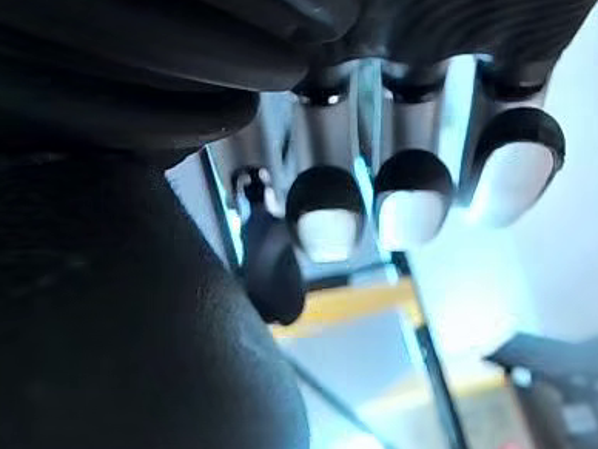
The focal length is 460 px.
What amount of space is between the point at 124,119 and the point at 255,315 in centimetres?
3.4

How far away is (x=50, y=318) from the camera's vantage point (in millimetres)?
55

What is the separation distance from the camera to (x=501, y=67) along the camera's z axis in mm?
87

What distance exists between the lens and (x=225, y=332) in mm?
65

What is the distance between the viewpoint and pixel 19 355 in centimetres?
5.7

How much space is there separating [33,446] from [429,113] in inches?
3.62

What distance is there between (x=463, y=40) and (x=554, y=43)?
0.70 inches

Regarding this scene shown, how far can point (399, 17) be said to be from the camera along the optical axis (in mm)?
76

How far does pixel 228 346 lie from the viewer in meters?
0.065

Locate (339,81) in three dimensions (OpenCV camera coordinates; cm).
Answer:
(0.9, -3.1, 10.4)

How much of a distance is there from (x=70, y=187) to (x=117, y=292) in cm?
1.4

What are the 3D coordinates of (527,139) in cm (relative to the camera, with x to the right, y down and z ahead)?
(4.6, -1.7, 9.1)

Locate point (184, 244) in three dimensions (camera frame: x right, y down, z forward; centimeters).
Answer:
(-1.6, 0.3, 6.9)

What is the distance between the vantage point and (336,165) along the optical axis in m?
0.116

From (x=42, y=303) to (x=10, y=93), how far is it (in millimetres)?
23

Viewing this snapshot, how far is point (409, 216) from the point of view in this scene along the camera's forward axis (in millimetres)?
112

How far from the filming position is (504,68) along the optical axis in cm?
8.8

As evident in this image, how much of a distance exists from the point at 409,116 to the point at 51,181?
73 mm
